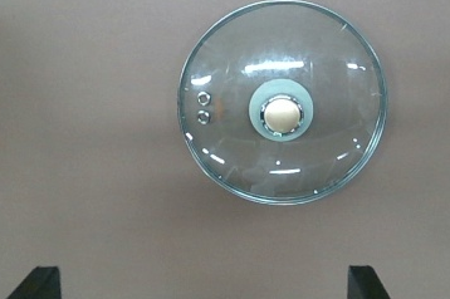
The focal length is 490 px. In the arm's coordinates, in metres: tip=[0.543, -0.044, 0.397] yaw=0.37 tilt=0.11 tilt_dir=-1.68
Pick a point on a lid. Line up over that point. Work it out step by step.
Lid: pixel (334, 76)
Going straight down, the gripper lands at: (245, 83)
Error right in the image ≈ 0.102 m
Error up in the image ≈ 0.006 m
Image right, in the arm's axes = (cos(yaw), sin(yaw)) = (cos(0.37), sin(0.37)) = (0.932, 0.362)
Image up, in the arm's axes = (-sin(yaw), cos(yaw)) = (-0.362, 0.932)
Move = error right * image right + error up * image up = 0.102 * (0.932, 0.362) + 0.006 * (-0.362, 0.932) = (0.093, 0.043) m
New position = tip + move = (0.543, -0.044) + (0.093, 0.043) = (0.636, -0.001) m
Distance to move = sqrt(0.093^2 + 0.043^2) = 0.102 m
Lined up to begin with (within 0.02 m)? 0.102 >= 0.02, so no
